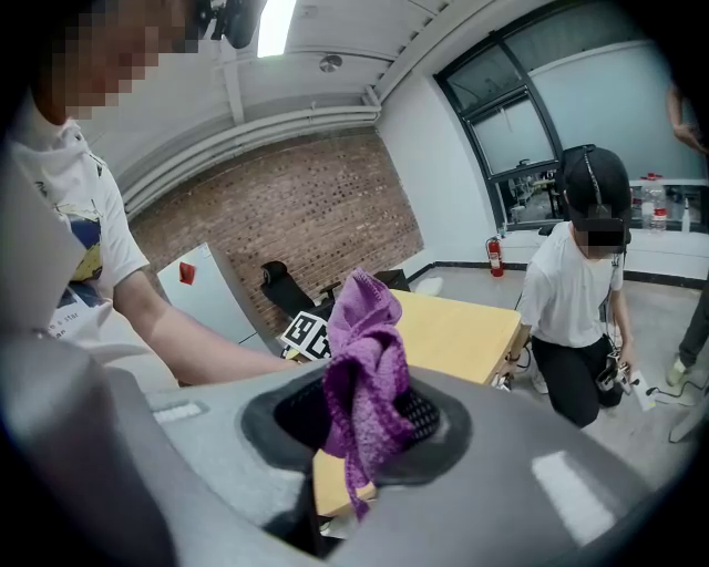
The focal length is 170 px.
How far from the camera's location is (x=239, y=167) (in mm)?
1481

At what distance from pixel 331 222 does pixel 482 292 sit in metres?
1.959

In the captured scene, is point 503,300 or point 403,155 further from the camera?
point 403,155

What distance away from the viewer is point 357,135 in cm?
202.6

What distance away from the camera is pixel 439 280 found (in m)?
1.390

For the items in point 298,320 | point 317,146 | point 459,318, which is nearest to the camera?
point 298,320

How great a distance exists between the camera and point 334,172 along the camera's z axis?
196.3cm

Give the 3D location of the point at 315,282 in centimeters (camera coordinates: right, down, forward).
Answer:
(-56.8, 4.3, 201.9)

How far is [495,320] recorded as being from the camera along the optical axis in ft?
1.205

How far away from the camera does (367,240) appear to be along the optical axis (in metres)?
2.264

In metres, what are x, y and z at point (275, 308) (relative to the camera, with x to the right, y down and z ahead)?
(-1.019, 0.344, 1.837)

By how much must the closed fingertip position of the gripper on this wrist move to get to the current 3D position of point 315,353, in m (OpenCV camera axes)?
(-0.068, 0.068, 0.146)

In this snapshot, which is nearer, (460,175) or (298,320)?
(298,320)

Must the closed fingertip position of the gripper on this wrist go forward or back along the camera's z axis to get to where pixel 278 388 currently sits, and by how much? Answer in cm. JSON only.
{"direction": "back", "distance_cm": 4.0}

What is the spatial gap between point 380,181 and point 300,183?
1149 mm

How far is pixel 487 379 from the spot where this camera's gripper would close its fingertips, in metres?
0.331

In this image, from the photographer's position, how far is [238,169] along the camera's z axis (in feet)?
4.860

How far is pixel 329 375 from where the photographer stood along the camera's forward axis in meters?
0.067

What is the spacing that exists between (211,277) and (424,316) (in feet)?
4.845

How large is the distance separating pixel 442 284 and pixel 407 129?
2122mm

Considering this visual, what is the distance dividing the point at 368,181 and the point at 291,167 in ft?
3.443

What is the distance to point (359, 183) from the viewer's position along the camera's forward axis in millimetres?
2126

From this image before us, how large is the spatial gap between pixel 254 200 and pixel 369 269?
1.696m

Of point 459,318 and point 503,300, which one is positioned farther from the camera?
point 503,300

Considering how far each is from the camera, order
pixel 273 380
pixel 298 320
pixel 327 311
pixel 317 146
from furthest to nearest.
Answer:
1. pixel 317 146
2. pixel 327 311
3. pixel 298 320
4. pixel 273 380

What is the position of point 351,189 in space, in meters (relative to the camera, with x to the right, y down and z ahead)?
(-0.127, -1.210, 2.090)

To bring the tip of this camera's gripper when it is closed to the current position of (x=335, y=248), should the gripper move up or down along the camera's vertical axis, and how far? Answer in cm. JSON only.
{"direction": "up", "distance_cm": 44.7}
